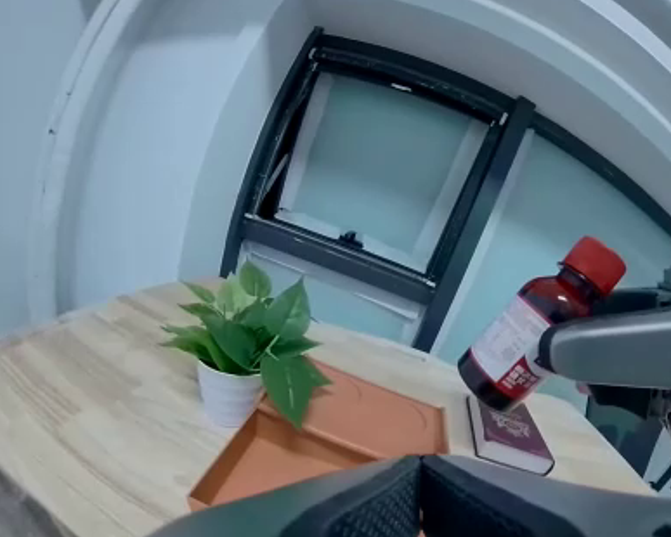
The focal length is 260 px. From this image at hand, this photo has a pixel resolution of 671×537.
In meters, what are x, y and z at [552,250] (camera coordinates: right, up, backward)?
(0.941, 0.131, -0.925)

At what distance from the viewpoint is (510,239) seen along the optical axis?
980 millimetres

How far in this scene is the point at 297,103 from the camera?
1.124 metres

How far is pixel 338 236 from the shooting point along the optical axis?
4.157 feet

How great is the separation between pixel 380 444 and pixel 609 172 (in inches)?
56.04

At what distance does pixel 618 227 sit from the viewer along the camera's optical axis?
2.663 feet

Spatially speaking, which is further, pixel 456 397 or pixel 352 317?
pixel 352 317

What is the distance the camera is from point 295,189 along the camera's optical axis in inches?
51.65

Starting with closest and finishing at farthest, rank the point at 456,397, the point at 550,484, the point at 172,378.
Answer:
the point at 550,484 < the point at 172,378 < the point at 456,397

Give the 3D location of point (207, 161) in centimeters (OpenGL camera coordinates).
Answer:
(-43.7, 36.3, -89.7)

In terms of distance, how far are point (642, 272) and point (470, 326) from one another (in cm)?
101.3

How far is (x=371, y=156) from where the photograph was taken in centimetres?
118.8

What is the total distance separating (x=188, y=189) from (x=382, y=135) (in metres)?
0.799

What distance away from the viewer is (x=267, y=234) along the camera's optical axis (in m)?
1.162

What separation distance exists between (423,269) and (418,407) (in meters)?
0.905

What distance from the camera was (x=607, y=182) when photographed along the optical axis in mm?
814

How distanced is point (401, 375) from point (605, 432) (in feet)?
3.101

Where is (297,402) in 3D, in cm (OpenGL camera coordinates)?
(-4.3, -12.9, -24.2)

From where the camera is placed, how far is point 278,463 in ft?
0.884

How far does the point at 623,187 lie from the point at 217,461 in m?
1.613

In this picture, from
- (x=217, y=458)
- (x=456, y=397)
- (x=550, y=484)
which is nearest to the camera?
(x=550, y=484)

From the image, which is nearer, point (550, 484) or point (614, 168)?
point (550, 484)

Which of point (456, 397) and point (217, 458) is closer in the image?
point (217, 458)
